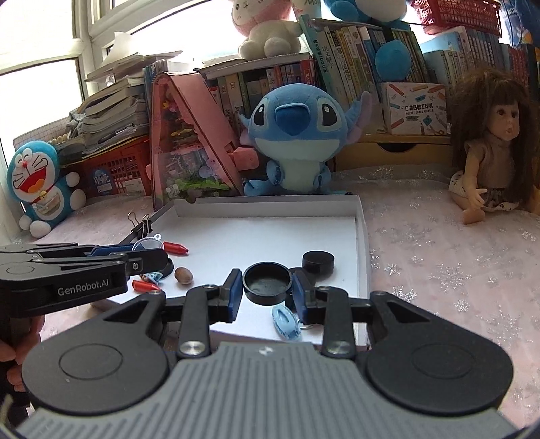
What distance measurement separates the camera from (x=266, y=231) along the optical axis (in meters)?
0.333

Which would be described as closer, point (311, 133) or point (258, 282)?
point (258, 282)

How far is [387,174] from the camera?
1.300 ft

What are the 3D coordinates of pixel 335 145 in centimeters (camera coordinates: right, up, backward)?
(9.5, 9.9, -33.5)

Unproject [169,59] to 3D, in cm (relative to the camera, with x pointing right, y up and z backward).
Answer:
(-23.1, 36.9, -47.8)

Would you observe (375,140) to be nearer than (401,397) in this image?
No

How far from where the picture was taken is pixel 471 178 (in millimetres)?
280

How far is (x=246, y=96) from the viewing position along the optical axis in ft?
1.498

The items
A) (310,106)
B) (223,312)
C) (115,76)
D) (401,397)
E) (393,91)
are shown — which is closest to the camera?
(401,397)

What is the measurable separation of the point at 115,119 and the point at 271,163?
36.8 cm

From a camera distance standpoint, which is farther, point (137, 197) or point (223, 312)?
point (137, 197)

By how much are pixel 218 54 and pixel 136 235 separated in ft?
1.681

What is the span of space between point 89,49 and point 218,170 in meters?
0.803

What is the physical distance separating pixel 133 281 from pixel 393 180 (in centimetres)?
40.8

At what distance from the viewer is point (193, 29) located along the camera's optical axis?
539 millimetres

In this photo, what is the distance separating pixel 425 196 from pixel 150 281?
1.343ft

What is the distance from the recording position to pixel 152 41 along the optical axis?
572 millimetres

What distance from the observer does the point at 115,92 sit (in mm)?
415

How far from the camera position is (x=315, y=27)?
376 mm

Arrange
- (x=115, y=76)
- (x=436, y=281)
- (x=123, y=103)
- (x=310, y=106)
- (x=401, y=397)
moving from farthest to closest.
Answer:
(x=115, y=76) → (x=123, y=103) → (x=310, y=106) → (x=436, y=281) → (x=401, y=397)

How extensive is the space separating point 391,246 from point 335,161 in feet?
0.696

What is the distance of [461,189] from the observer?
11.73 inches

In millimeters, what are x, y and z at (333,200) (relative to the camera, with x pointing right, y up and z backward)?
(89, 21, -330)
